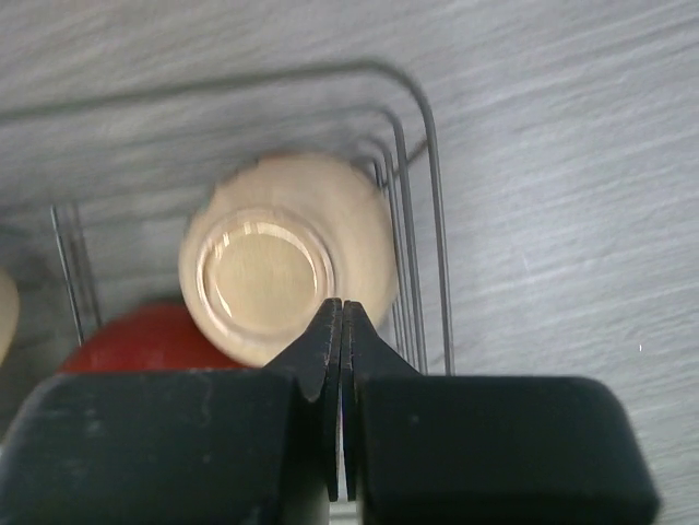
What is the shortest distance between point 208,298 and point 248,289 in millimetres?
19

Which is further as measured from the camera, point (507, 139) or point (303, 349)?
point (507, 139)

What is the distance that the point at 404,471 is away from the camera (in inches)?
1.19

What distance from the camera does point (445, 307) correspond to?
254 mm

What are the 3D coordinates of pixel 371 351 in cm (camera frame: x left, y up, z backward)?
(-0.5, -2.0, -9.6)

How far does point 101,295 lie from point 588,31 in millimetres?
325

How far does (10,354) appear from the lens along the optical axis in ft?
0.92

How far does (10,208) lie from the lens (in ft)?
0.88

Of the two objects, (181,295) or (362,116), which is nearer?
(362,116)

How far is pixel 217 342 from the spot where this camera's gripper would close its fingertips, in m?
0.06

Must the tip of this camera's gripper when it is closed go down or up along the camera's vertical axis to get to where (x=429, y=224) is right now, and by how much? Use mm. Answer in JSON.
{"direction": "up", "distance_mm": 40}

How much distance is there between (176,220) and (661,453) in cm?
32.6

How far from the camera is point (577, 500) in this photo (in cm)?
2.9

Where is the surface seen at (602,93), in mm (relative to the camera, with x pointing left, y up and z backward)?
(-138, 92, -233)

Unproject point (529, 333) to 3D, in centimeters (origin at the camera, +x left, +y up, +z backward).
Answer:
(-10.6, -4.2, -25.3)

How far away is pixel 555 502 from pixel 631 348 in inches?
10.60

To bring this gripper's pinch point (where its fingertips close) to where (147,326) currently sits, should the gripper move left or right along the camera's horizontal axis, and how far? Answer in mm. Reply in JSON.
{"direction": "left", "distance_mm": 97}

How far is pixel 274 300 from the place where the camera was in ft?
0.55

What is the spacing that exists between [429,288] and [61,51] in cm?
26.1

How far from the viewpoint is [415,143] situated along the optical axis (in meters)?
0.24

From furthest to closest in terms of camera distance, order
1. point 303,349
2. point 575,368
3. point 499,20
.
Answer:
point 575,368 > point 499,20 > point 303,349

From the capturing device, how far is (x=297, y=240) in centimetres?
16.1

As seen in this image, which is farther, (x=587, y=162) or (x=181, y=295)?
(x=181, y=295)

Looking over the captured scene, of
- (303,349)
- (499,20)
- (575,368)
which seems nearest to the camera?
(303,349)

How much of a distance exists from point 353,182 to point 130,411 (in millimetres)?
157

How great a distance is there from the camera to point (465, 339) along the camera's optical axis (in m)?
0.26

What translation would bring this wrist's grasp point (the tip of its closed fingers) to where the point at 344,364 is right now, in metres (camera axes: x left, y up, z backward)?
(-0.001, -0.003, 0.061)
